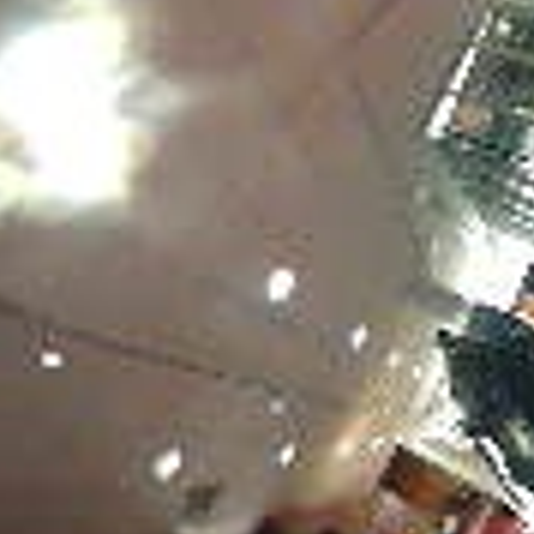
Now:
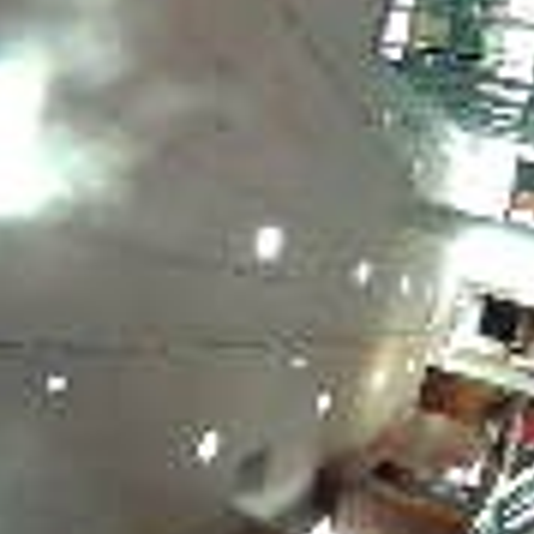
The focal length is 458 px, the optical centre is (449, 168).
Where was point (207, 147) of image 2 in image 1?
[248, 180]
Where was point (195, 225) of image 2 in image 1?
[216, 249]
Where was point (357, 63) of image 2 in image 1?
[402, 136]
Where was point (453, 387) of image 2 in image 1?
[416, 472]
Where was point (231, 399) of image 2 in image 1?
[201, 426]
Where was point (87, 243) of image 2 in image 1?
[114, 235]
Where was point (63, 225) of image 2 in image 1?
[97, 211]
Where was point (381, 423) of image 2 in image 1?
[337, 490]
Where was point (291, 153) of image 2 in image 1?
[321, 205]
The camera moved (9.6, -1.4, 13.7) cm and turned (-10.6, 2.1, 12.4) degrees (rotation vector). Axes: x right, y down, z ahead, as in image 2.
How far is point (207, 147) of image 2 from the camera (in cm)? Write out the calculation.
Same point in image 1: (248, 180)
Lens distortion: too large to triangulate
Depth ≈ 277.1 cm
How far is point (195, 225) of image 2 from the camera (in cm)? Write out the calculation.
Same point in image 1: (216, 249)
Lens distortion: too large to triangulate
Depth ≈ 277.3 cm
